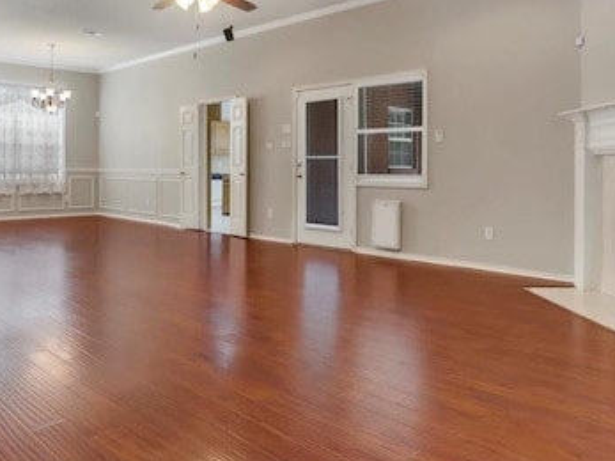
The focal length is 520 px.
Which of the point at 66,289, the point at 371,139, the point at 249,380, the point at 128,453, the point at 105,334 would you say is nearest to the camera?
the point at 128,453

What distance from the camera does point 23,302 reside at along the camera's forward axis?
12.6ft

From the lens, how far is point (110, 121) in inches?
401

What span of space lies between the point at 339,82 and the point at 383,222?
186 centimetres

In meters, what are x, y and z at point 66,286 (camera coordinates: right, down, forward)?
(-2.11, 0.48, 4.38)

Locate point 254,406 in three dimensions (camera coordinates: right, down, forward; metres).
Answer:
(-0.24, 0.75, 2.29)

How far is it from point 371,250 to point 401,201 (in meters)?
0.73

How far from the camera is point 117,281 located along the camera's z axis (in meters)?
4.63

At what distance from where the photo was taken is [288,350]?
3.00 metres

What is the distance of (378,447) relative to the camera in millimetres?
2012

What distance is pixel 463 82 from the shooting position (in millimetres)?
5415

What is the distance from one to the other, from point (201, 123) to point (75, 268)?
12.7 feet

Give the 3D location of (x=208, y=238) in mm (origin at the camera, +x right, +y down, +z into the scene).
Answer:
(-1506, 103, 7650)

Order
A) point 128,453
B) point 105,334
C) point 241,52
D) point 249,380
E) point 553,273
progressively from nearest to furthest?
point 128,453
point 249,380
point 105,334
point 553,273
point 241,52

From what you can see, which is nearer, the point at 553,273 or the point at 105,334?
the point at 105,334

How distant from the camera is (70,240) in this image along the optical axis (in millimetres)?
7114

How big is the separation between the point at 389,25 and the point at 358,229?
245 centimetres

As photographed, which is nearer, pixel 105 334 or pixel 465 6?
pixel 105 334

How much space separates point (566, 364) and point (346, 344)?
1.16m

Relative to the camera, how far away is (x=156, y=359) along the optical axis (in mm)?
2796

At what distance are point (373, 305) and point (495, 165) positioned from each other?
2.23 meters

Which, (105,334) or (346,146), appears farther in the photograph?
(346,146)

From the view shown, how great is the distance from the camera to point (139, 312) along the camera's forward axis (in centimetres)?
365
